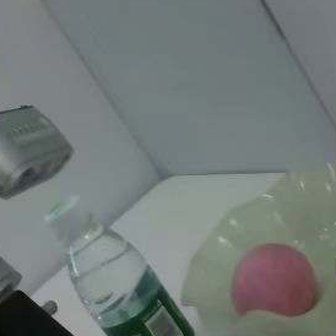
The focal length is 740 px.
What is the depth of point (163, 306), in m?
0.572
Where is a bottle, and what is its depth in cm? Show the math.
Location: (136, 314)
Endpoints: (94, 319), (156, 275)
Span in pixels = √((156 − 94)² + (319 − 275)²) = 76 px
Physical span ≈ 5.8 cm
Distance from the camera = focal length × physical span ÷ span in pixels = 740 × 5.8 ÷ 76 = 56.5 cm
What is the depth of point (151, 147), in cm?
105.7
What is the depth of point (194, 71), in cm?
84.9
